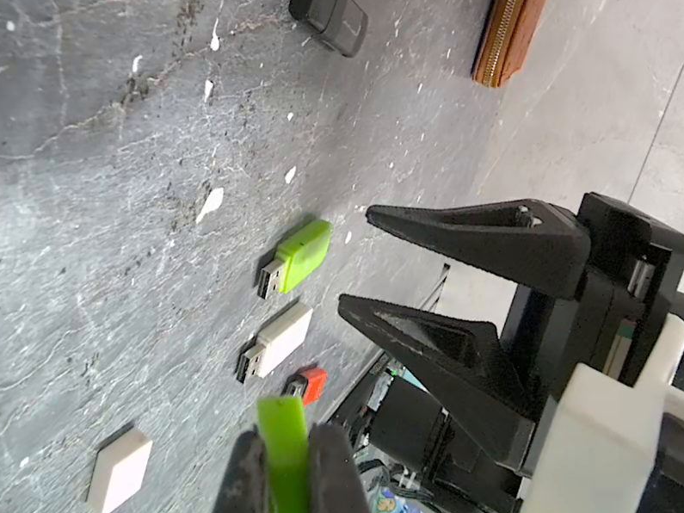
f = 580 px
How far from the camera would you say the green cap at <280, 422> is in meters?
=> About 0.099 m.
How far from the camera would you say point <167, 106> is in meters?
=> About 0.136 m.
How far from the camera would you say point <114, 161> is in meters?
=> About 0.127 m.
